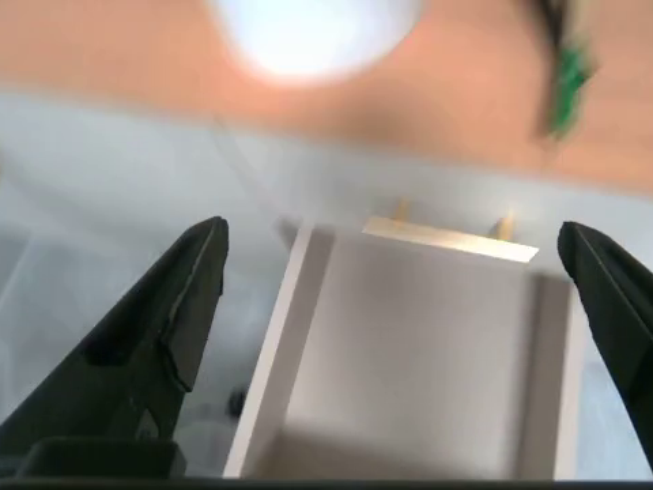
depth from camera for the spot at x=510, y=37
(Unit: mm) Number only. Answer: 283
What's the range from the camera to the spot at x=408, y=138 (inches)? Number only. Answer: 10.7
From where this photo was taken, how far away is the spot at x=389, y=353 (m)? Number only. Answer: 0.637
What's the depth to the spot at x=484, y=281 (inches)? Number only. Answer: 24.4
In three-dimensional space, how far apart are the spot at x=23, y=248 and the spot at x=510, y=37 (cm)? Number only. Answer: 123.8
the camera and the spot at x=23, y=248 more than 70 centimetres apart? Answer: Yes.
